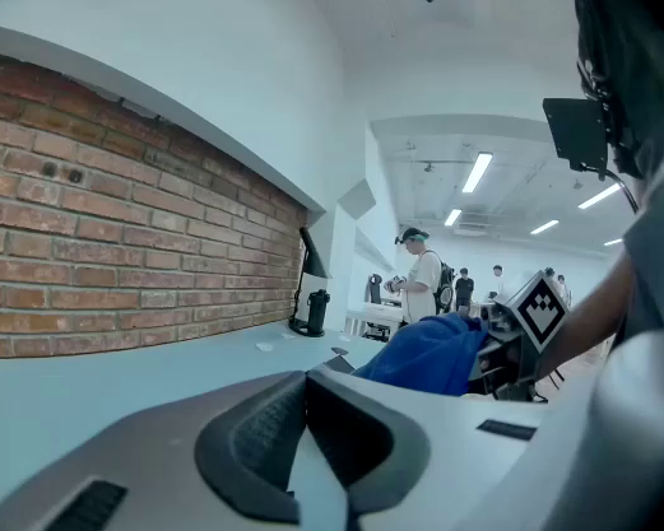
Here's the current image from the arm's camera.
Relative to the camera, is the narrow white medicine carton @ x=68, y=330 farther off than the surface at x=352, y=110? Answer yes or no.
This image doesn't seem to have a narrow white medicine carton in it.
Locate the cloth with one point.
x=426, y=355
